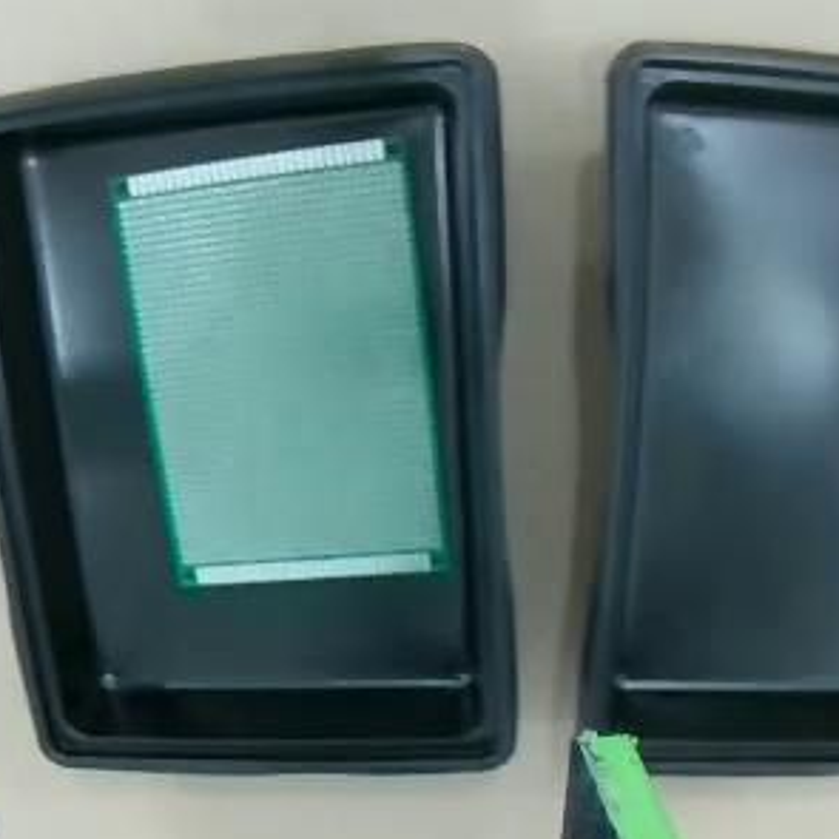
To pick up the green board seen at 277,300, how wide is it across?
About 7.8 cm
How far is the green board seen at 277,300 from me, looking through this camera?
About 26.9 cm
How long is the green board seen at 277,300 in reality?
About 11.8 cm
